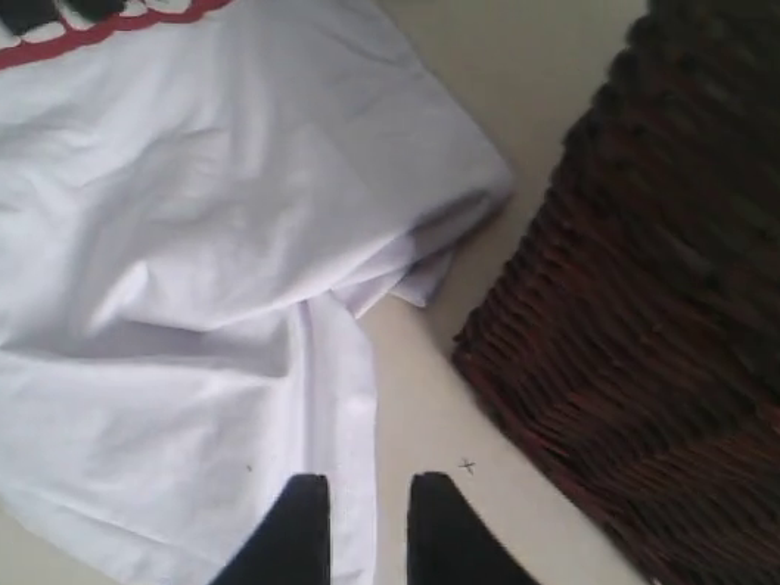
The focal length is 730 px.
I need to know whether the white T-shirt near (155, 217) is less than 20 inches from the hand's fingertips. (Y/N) Y
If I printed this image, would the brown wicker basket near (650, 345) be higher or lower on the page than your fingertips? higher
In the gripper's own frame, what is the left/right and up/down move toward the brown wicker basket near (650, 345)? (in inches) right by 4.2 inches / down by 1.1 inches
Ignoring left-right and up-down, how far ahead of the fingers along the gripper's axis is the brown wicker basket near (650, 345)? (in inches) ~5.8 inches
